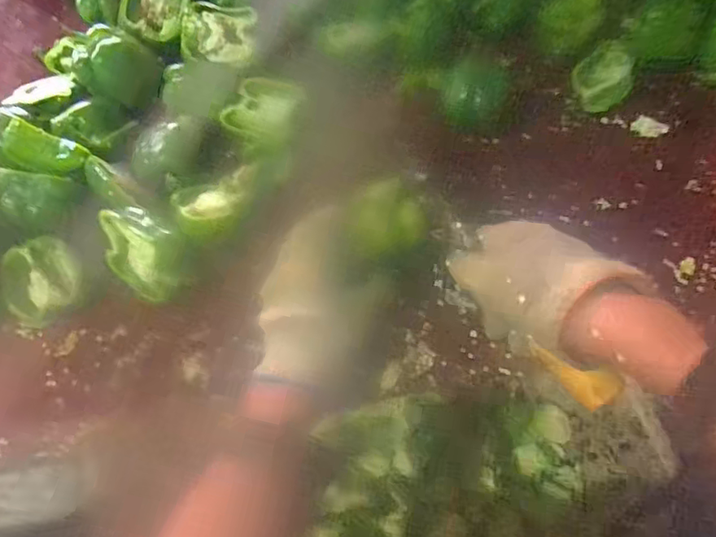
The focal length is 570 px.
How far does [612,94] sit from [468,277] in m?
0.321

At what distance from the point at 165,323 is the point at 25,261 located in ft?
0.437

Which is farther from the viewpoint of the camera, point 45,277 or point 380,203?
point 45,277

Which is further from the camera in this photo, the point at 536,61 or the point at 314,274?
the point at 536,61

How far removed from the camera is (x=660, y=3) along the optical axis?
0.542 metres

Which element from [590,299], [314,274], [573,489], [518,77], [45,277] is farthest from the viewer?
[573,489]

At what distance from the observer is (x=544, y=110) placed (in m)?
0.584

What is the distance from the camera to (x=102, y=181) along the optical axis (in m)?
0.486

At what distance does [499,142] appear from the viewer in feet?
1.911

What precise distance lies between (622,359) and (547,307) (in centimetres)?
4.7

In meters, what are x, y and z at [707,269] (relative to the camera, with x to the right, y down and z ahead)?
(0.303, 0.001, 0.510)

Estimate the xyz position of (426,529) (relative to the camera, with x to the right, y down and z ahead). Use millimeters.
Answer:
(69, 266, 583)

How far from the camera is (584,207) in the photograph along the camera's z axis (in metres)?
0.544

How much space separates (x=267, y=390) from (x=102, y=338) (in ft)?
0.556

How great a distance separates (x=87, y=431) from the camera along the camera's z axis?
0.449 m

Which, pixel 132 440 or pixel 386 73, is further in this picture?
pixel 386 73

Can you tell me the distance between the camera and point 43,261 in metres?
0.483

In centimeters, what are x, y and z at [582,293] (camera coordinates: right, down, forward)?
(12.6, 1.4, 32.7)

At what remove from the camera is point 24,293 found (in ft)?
1.536

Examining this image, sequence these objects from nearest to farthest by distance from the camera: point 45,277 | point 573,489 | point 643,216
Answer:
1. point 45,277
2. point 643,216
3. point 573,489

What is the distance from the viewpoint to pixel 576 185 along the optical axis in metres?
0.555

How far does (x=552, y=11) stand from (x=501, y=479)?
1.607 feet

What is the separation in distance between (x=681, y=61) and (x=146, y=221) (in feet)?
1.678
